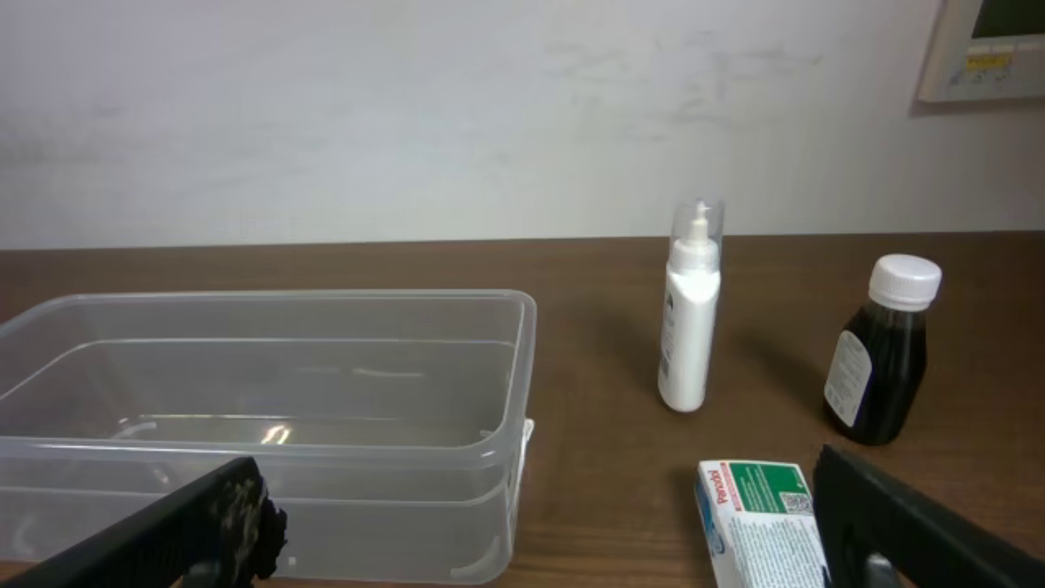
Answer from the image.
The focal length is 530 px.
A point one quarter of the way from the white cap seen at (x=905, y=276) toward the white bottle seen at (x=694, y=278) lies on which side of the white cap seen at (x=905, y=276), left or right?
left
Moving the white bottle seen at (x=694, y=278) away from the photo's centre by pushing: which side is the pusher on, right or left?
left
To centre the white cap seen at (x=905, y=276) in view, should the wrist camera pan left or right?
right
